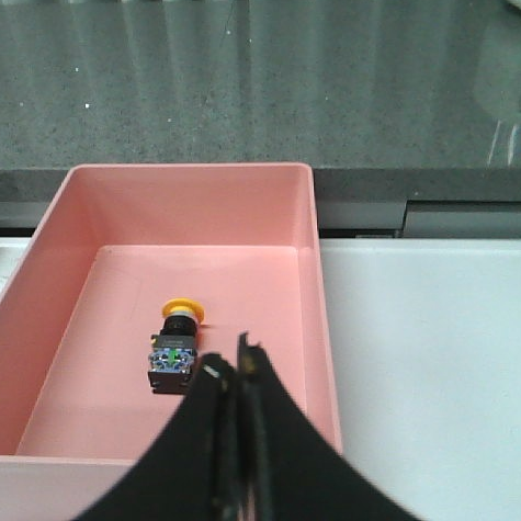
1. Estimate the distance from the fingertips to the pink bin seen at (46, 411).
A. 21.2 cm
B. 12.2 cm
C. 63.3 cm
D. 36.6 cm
D
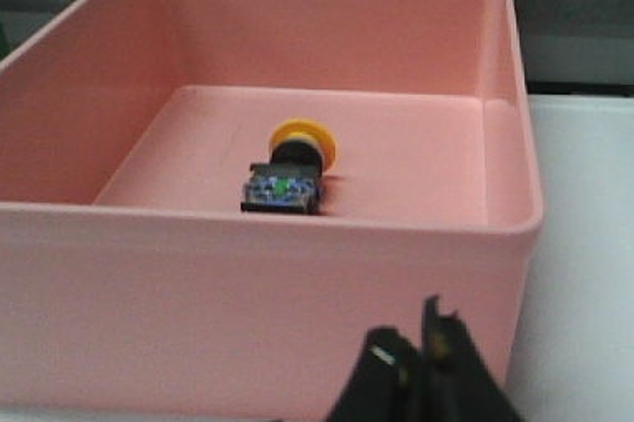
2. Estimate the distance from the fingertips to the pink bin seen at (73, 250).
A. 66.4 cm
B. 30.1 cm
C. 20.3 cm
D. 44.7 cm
C
